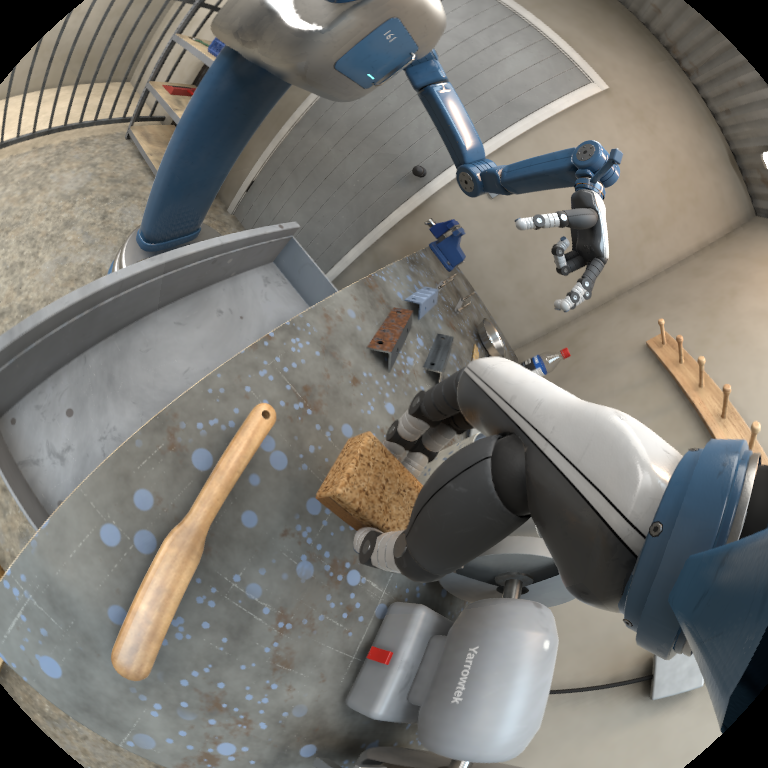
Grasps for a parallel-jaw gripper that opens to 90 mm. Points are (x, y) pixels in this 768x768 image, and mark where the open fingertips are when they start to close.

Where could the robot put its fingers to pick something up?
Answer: [[159, 515], [211, 550]]

